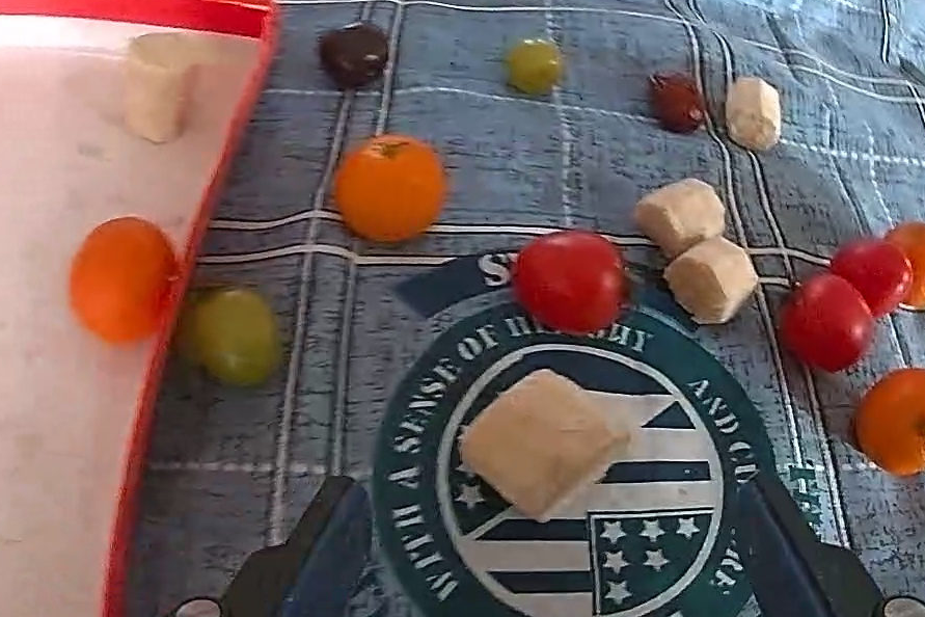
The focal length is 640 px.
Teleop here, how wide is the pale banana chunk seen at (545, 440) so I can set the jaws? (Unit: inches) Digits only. 1.3
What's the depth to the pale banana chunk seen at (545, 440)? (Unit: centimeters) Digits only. 15.1
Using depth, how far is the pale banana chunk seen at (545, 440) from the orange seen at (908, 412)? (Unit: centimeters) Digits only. 11.6
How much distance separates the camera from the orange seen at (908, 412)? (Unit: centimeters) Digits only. 17.7
